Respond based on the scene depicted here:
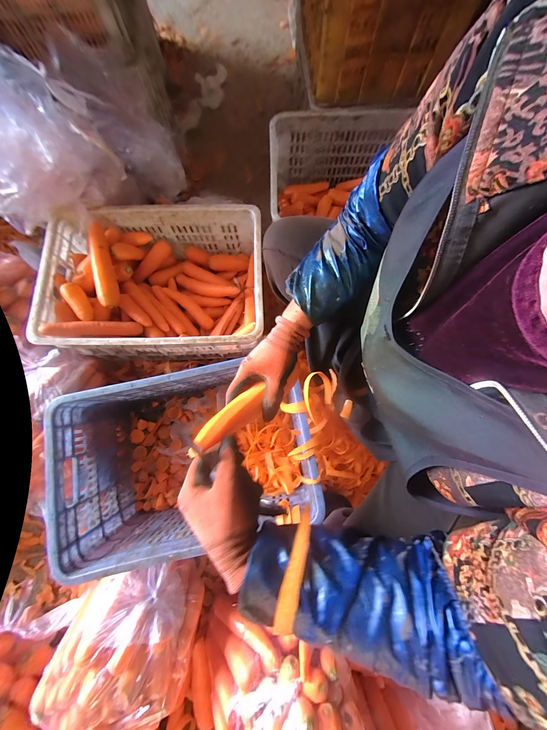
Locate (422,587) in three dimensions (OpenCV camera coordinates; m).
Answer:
(0.133, 0.198, 0.227)

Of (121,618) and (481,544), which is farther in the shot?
(121,618)

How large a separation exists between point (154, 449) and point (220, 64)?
185.1 centimetres

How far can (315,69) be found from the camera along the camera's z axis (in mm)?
660

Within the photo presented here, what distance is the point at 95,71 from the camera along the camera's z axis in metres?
0.657

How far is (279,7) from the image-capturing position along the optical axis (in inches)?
52.87

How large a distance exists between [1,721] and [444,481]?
968 millimetres

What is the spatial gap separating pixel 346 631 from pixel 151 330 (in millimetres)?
697

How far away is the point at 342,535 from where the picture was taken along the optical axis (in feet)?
0.913

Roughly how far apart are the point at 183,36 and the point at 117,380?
202.9 cm

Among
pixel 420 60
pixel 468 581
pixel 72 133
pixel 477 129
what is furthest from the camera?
pixel 420 60

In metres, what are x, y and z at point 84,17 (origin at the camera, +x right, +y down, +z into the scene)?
(-0.512, -0.937, 0.657)

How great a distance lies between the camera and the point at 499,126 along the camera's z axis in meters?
0.133

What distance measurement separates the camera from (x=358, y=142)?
2.523ft

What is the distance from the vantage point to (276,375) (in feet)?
1.124

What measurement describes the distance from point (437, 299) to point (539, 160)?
8.9cm

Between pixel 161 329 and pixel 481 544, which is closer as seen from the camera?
pixel 481 544

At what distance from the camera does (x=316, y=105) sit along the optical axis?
70.9 centimetres

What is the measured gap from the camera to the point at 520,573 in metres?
0.174

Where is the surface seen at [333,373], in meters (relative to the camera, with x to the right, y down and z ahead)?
(0.124, 0.015, 0.526)

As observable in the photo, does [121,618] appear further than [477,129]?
Yes

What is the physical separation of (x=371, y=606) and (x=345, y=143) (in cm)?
107.6

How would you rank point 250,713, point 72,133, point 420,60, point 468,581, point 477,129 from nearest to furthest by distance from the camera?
point 477,129 < point 468,581 < point 250,713 < point 72,133 < point 420,60
